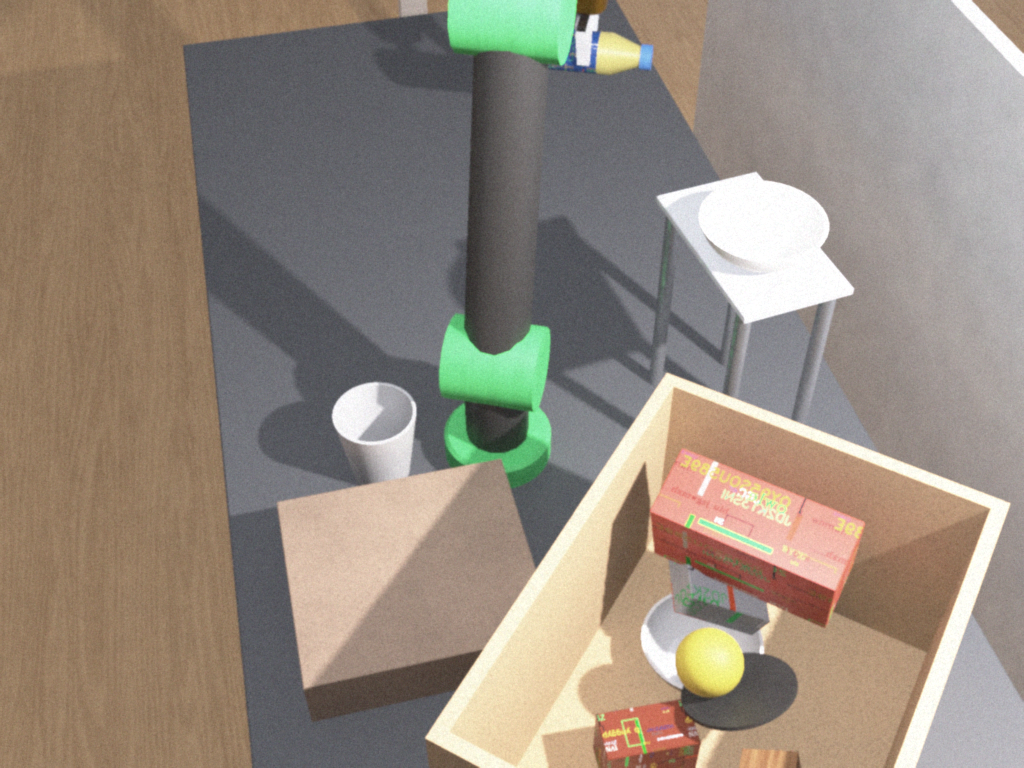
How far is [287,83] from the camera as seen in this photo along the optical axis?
1.805m

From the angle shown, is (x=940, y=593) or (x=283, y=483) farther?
(x=283, y=483)

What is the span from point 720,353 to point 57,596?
4.262ft

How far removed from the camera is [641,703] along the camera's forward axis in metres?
1.104

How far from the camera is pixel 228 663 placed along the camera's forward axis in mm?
2008

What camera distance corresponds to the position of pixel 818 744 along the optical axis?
1.075 metres

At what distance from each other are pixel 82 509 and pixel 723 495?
1549 mm

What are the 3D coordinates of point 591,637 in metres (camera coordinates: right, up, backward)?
(0.074, -0.236, -1.142)

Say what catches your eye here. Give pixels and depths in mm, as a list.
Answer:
- ball (709, 662): 996 mm

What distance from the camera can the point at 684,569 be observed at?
1085 mm

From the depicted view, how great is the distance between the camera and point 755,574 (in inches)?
40.24

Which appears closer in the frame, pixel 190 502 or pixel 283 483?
pixel 283 483

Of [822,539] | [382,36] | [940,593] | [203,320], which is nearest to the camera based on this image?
[822,539]

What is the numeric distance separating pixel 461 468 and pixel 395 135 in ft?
2.179

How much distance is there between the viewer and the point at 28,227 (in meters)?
2.788

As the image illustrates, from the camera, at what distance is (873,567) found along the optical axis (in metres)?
1.097

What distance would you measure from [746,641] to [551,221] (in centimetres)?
65.7

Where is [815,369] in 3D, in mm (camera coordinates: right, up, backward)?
(297, 14, -1201)
